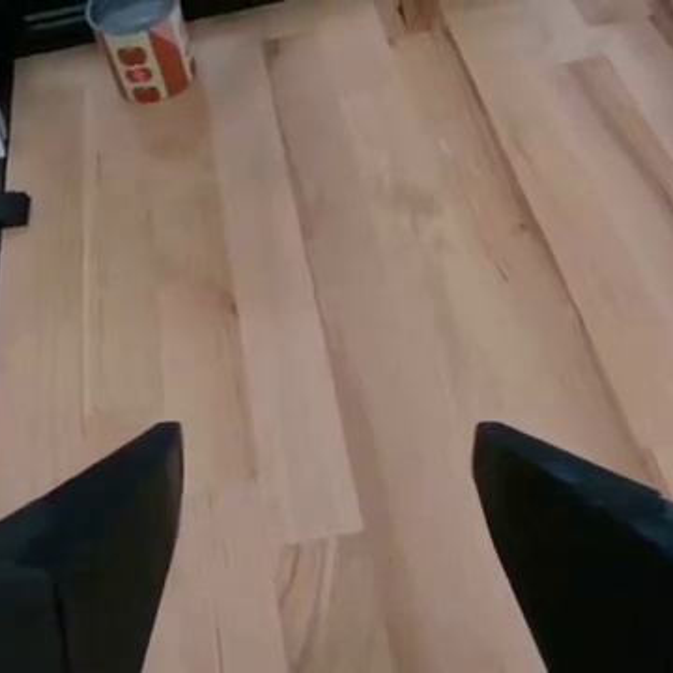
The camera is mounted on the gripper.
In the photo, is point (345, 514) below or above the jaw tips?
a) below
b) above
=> a
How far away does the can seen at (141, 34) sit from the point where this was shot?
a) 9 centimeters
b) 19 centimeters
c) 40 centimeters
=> c
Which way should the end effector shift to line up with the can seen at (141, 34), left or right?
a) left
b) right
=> a
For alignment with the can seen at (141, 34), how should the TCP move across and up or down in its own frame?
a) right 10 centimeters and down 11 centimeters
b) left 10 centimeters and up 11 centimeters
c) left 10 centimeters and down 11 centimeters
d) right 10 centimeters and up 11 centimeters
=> b
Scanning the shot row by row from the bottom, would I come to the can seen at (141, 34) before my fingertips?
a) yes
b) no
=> b
